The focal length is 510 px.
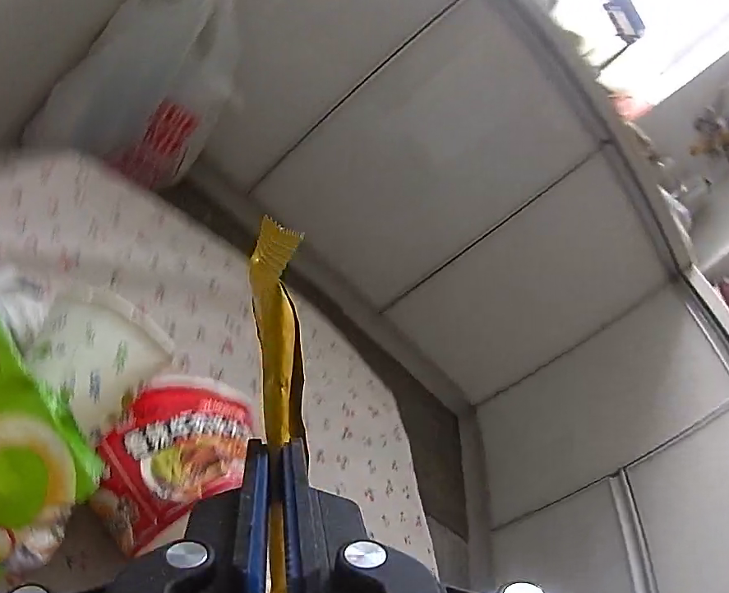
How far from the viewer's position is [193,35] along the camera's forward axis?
2.088 ft

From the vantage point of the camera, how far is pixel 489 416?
125.6 centimetres

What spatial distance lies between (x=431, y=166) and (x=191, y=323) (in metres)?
0.675

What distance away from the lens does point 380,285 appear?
112.6cm

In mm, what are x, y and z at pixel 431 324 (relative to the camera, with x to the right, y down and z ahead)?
(156, 64, 1179)

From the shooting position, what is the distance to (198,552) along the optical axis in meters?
0.070

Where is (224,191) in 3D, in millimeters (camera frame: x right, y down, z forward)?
(-282, -220, 1001)

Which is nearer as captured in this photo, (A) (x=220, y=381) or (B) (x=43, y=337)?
(B) (x=43, y=337)

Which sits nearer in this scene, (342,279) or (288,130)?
(288,130)

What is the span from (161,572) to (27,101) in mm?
771

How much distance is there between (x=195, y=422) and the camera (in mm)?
266

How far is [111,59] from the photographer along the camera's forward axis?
63.2cm

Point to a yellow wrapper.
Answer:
(278, 356)

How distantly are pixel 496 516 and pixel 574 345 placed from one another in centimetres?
45.8

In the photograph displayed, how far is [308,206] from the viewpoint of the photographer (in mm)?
1017

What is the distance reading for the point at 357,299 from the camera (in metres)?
1.150

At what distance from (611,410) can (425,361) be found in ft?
1.558

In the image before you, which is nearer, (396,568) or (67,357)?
(396,568)
